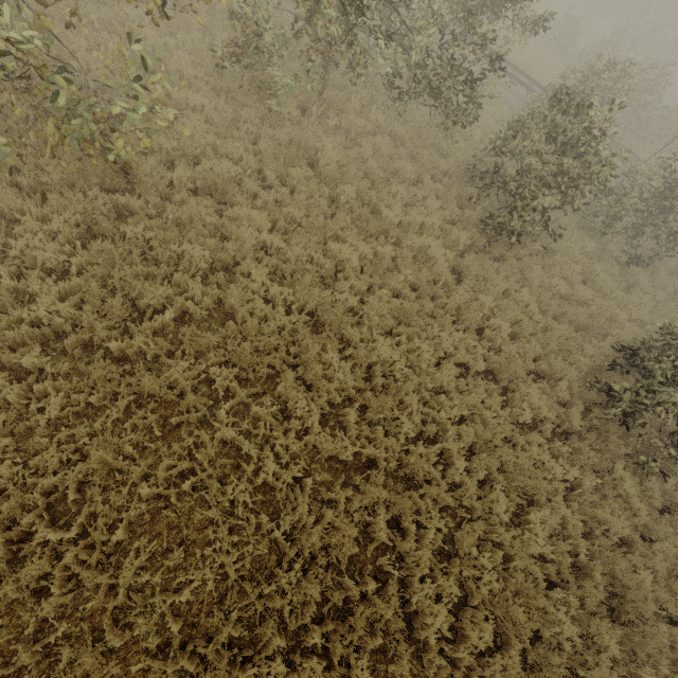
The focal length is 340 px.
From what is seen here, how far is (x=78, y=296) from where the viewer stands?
504cm

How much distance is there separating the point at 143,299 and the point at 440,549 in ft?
21.0

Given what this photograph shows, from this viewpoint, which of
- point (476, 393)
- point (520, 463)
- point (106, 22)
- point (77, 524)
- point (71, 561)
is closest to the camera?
point (71, 561)

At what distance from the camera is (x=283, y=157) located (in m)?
8.15

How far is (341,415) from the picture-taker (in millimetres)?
6105

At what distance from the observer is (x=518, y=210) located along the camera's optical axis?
8711 mm

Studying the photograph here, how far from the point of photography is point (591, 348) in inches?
348

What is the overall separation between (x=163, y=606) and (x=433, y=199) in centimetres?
1035

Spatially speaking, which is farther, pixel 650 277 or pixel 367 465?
pixel 650 277

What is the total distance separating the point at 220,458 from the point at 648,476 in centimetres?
922

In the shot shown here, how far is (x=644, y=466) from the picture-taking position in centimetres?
771

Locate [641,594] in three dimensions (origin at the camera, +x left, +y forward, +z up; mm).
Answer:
(-5266, 5902, -4454)

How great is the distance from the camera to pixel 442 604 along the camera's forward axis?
479 cm

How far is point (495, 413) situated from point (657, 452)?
4758 millimetres

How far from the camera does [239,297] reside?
589 centimetres

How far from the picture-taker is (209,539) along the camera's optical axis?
180 inches

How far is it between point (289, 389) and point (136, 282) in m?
2.97

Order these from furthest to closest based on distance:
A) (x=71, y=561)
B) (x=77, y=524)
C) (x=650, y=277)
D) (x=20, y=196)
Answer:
1. (x=650, y=277)
2. (x=20, y=196)
3. (x=77, y=524)
4. (x=71, y=561)

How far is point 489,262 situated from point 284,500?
758 centimetres

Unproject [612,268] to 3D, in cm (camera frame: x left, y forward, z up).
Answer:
(-947, 1172, 244)

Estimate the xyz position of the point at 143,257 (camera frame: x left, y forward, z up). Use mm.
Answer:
(3498, 6066, 1450)

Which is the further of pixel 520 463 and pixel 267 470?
pixel 520 463

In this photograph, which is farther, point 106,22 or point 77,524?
point 106,22
